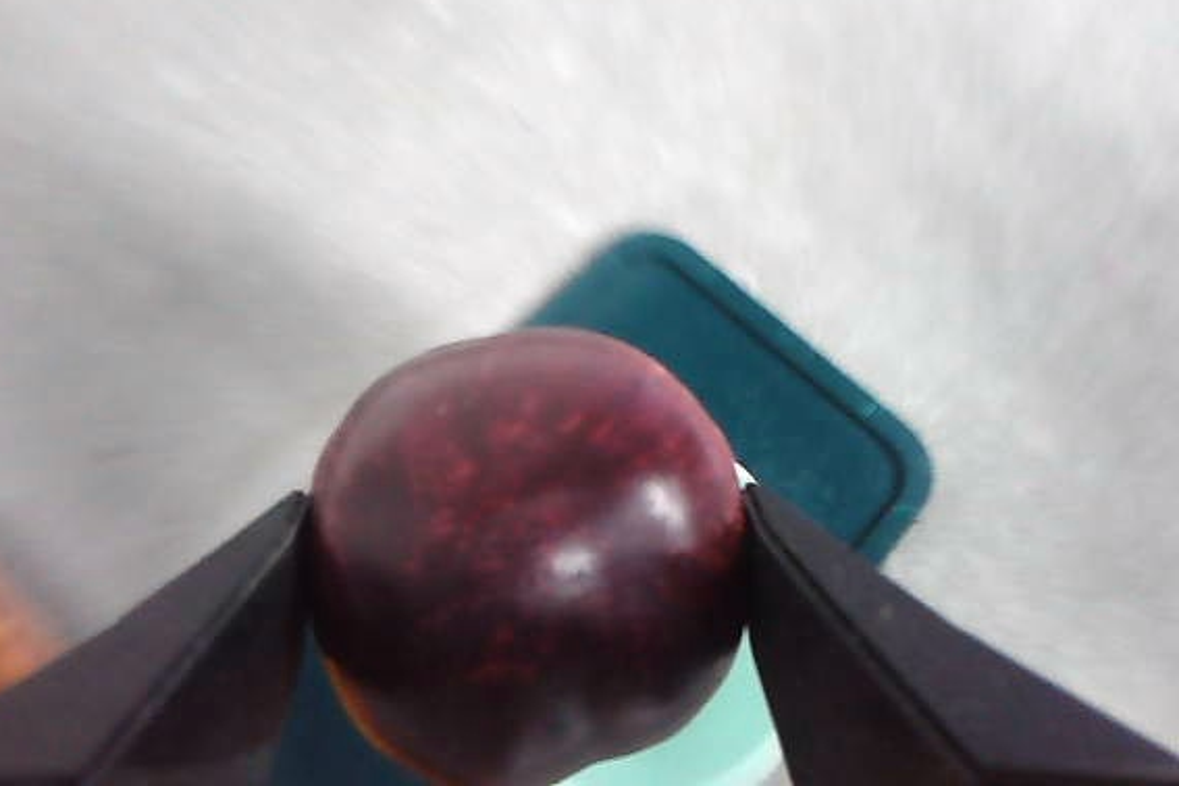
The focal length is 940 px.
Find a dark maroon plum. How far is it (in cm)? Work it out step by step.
Position in the image: (529, 514)
Endpoints: (312, 557), (741, 557)
Span in pixels = 741 − 312 = 429 px
Real span ≈ 4.9 cm
Depth = focal length × real span / span in pixels = 940 × 4.9 / 429 = 10.7 cm
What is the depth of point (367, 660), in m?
0.102
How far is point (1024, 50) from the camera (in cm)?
48.0
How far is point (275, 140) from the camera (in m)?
0.423
